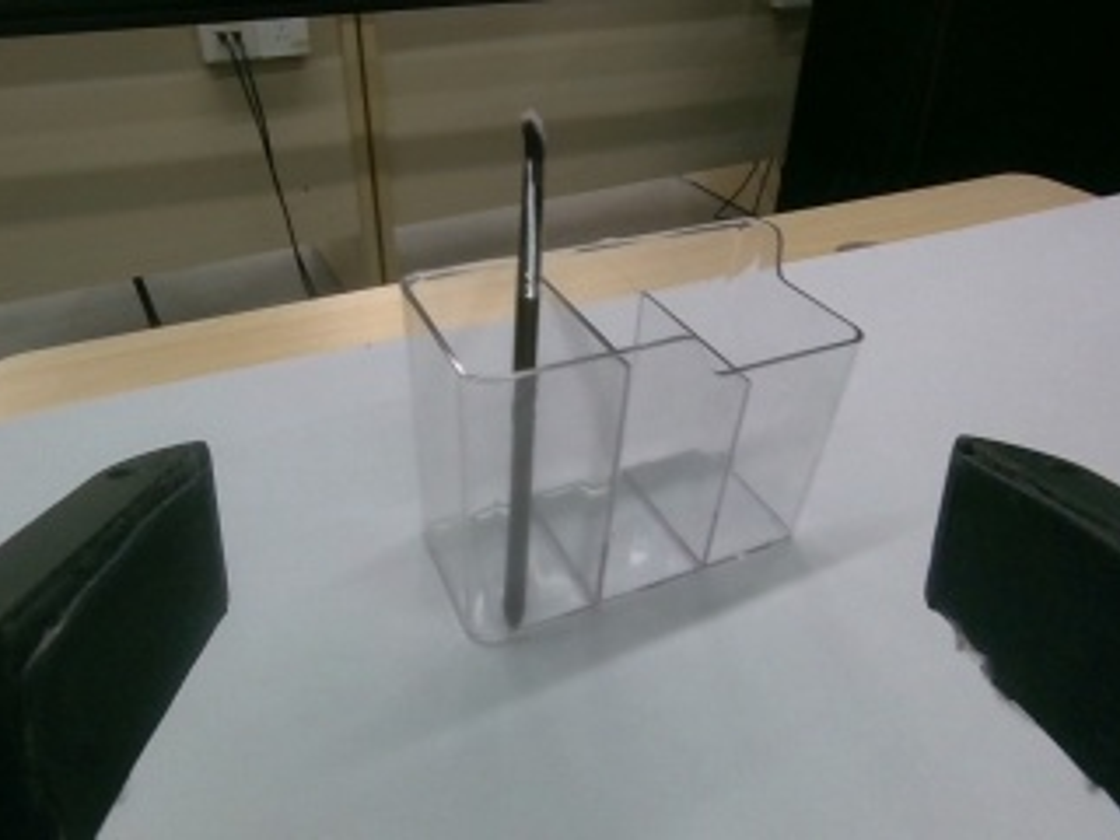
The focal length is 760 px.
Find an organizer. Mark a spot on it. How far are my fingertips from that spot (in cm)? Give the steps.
Where the fingertips would meet: at (566, 470), depth ≈ 11.4 cm
Organizer: at (677, 393), depth ≈ 20.4 cm
Forward = object depth - fingertip depth = 20.4 - 11.4 = 9.0 cm
Right of the fingertips ≈ 3.7 cm
Down from the fingertips ≈ -1.5 cm
Distance = sqrt(forward^2 + right^2 + down^2) = sqrt(9.0^2 + 3.7^2 + (-1.5)^2) = 9.8 cm
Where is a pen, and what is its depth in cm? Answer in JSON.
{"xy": [533, 141], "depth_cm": 22.1}
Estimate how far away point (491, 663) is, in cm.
23.5
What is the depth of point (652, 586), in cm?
25.9
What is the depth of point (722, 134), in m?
1.780
